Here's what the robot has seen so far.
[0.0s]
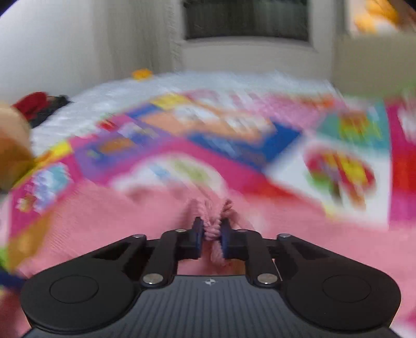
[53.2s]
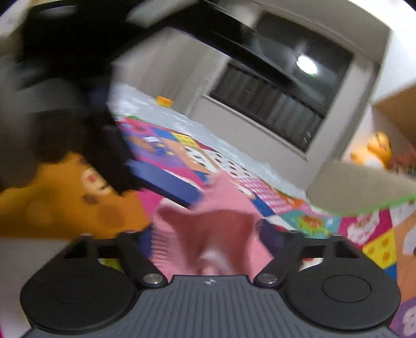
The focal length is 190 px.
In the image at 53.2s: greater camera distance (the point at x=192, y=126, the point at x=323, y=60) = the point at x=323, y=60
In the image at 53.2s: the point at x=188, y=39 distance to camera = 199cm
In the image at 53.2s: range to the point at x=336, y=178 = 84cm
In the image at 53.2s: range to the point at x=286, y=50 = 190cm
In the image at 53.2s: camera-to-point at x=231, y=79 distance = 222cm
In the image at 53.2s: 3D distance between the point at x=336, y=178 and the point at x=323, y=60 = 184cm
